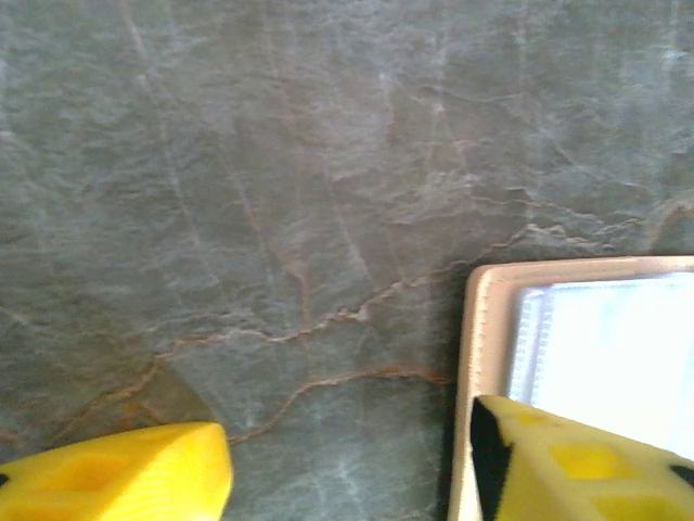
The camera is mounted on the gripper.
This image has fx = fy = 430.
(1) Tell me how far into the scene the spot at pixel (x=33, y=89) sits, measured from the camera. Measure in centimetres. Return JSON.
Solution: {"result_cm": 6.6}
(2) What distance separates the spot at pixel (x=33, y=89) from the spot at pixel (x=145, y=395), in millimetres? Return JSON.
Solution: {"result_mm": 56}
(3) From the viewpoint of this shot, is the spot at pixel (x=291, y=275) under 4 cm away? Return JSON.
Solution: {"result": false}
